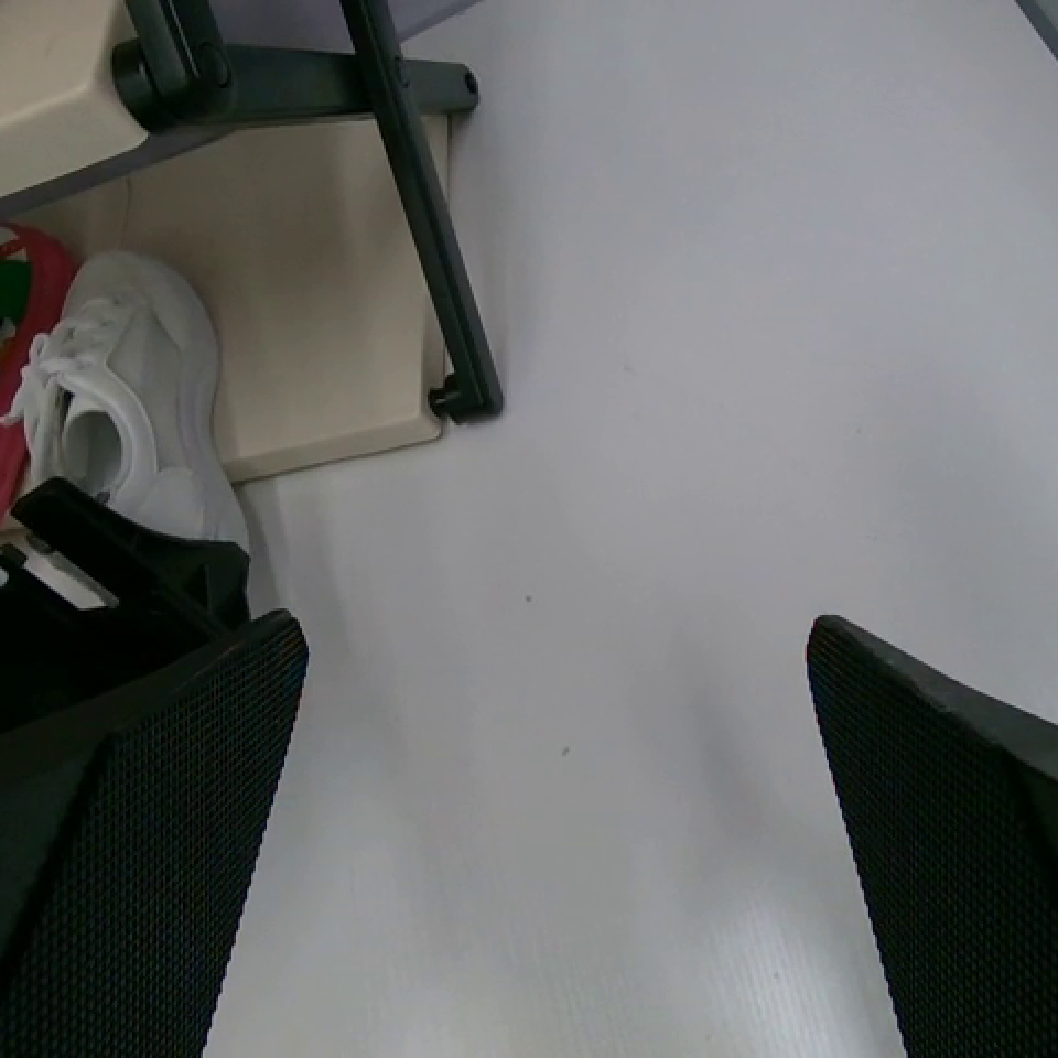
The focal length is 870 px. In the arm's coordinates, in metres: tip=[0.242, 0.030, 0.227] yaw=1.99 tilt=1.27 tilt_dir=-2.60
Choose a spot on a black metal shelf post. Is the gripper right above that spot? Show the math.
Black metal shelf post: pixel (177, 76)
Where the gripper would land: (752, 763)
Gap right in the picture ≈ -0.118 m
Gap up in the picture ≈ 0.173 m
Picture right, in the arm's axes = (cos(yaw), sin(yaw)) = (cos(1.99), sin(1.99)) = (-0.407, 0.913)
Picture up, in the arm's axes = (-sin(yaw), cos(yaw)) = (-0.913, -0.407)
Move = gap right · picture right + gap up · picture up = -0.118 · (-0.407, 0.913) + 0.173 · (-0.913, -0.407) = (-0.110, -0.178) m
Goal = tip + move = (0.242, 0.030) + (-0.110, -0.178) = (0.132, -0.148) m
Length of the move = √((-0.110)² + (-0.178)²) = 0.209 m
Lined up (within 0.02 m)? 0.209 ≥ 0.02, so no
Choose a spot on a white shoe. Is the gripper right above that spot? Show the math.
White shoe: pixel (113, 406)
Where the gripper would land: (752, 763)
Gap right in the picture ≈ -0.260 m
Gap up in the picture ≈ 0.153 m
Picture right, in the arm's axes = (cos(yaw), sin(yaw)) = (cos(1.99), sin(1.99)) = (-0.407, 0.913)
Picture up, in the arm's axes = (-sin(yaw), cos(yaw)) = (-0.913, -0.407)
Move = gap right · picture right + gap up · picture up = -0.260 · (-0.407, 0.913) + 0.153 · (-0.913, -0.407) = (-0.034, -0.300) m
Goal = tip + move = (0.242, 0.030) + (-0.034, -0.300) = (0.208, -0.270) m
Length of the move = √((-0.034)² + (-0.300)²) = 0.302 m
Lined up (within 0.02 m)? 0.302 ≥ 0.02, so no
